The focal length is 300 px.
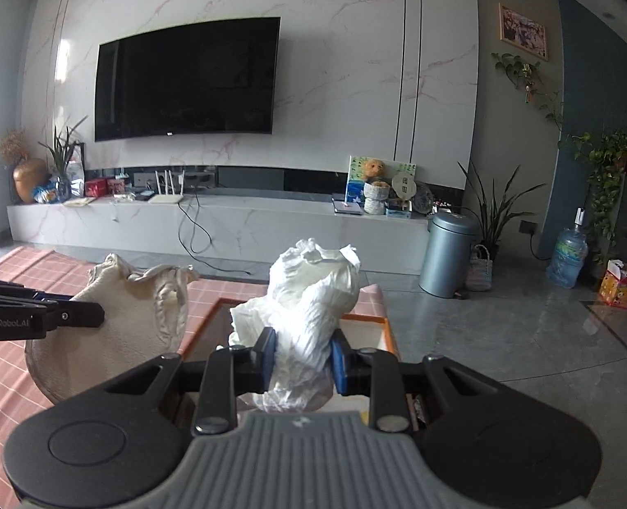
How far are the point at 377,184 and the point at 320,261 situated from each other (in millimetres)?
1554

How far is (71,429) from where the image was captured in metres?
0.04

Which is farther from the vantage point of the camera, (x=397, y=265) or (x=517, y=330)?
(x=397, y=265)

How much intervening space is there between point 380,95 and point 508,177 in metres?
0.99

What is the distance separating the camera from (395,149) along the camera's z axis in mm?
1675

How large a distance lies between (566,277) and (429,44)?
1825 mm

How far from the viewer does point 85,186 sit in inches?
67.61

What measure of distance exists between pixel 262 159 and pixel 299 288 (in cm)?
169.5

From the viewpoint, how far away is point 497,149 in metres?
1.64

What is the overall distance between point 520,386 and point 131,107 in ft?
7.97

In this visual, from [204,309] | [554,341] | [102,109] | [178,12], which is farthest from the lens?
[102,109]

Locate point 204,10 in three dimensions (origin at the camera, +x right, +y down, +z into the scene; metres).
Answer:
(-0.642, -1.497, 1.340)

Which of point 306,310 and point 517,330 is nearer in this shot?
point 306,310

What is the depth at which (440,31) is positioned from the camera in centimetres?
136.6

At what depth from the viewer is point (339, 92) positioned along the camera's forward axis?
155.8cm

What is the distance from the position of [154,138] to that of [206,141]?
371 millimetres

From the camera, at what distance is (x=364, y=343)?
373 mm

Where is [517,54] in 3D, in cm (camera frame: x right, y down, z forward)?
(135.1, -132.3, 136.4)

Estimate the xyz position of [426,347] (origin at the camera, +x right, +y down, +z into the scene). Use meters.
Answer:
(0.452, 0.366, 1.132)

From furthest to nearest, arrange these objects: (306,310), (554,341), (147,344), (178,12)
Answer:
(178,12) > (554,341) > (147,344) > (306,310)

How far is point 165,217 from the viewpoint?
1591 millimetres

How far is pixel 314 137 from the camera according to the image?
1664mm

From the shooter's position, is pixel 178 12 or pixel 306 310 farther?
pixel 178 12
